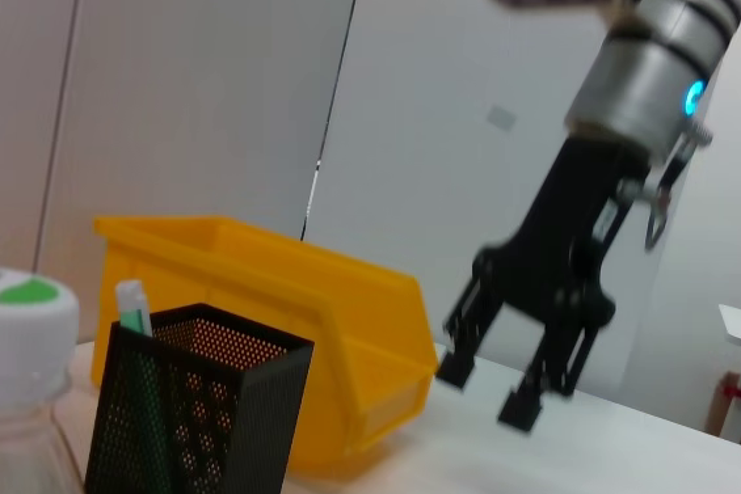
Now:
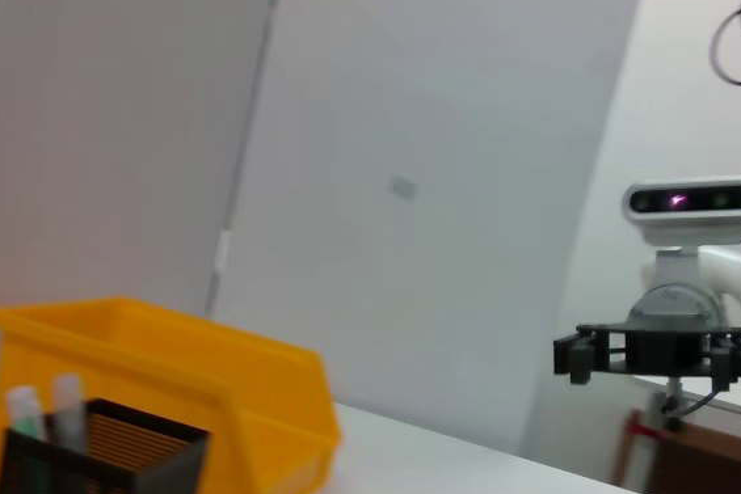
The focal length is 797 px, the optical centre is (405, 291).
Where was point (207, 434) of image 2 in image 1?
[310, 343]
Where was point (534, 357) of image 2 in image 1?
[635, 303]
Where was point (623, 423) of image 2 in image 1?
[718, 386]
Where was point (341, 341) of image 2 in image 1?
[435, 277]
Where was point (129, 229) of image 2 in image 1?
[228, 154]
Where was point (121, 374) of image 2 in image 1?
[222, 285]
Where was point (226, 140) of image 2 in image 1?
[324, 67]
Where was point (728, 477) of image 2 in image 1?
out of view
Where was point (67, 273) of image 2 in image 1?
[168, 193]
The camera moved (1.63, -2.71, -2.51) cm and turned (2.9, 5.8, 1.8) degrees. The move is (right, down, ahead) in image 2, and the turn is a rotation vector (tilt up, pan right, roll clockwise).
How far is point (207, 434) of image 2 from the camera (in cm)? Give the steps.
In image 1: (310, 343)
Lens distortion: small
With the camera's turn undone = (310, 343) rotated by (-2.9, -5.8, -1.8) degrees = (229, 389)
Disparity in y = 389 - 434 = -45 px
Pixels from centre = 389 - 291 = 98 px
Depth = (focal length * move down - pixels from centre * move ahead) / disparity = (797 * (-2.71) - 98 * (-2.51)) / (-45) = (-2159.87 - (-245.98)) / (-45) = -1913.89 / (-45) = 42.5 cm
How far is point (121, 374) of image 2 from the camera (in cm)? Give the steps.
In image 1: (222, 285)
Lens distortion: small
With the camera's turn undone = (222, 285) rotated by (-2.9, -5.8, -1.8) degrees = (135, 333)
Disparity in y = 333 - 374 = -41 px
Pixels from centre = 333 - 291 = 42 px
Depth = (focal length * move down - pixels from centre * move ahead) / disparity = (797 * (-2.71) - 42 * (-2.51)) / (-41) = (-2159.87 - (-105.42)) / (-41) = -2054.45 / (-41) = 50.1 cm
